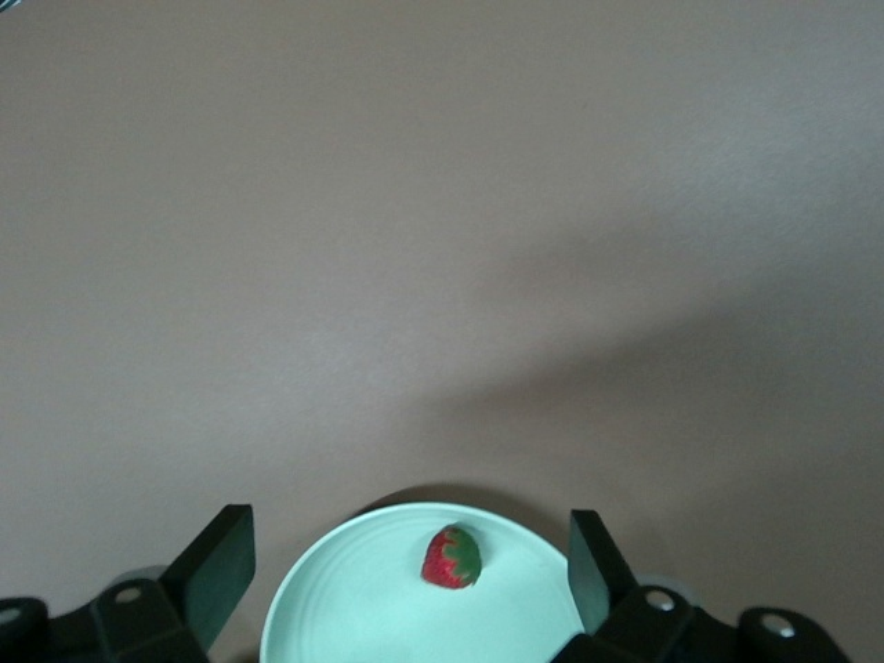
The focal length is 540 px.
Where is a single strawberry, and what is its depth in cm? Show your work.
Pixel: (453, 557)
Opposite edges: (427, 549), (481, 567)
Apparent size = √((481 − 427)² + (567 − 549)²) = 57 px
Real size ≈ 3.0 cm
Depth = focal length × real size ÷ apparent size = 540 × 3.0 ÷ 57 = 28.4 cm
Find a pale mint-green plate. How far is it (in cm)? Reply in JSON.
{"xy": [346, 616], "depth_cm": 31.3}
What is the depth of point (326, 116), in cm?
30.5
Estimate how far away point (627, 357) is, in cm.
29.3
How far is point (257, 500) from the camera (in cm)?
32.1
